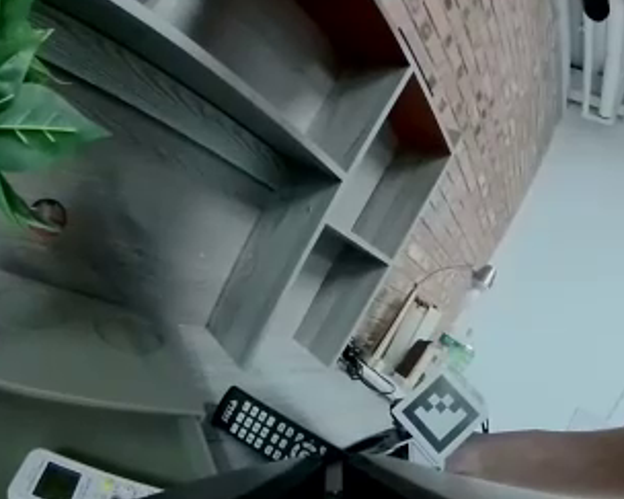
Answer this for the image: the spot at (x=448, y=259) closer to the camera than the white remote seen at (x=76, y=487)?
No.
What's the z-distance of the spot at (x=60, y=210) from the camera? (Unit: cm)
33.8 centimetres.
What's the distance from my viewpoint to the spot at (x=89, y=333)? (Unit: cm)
27.3 centimetres.
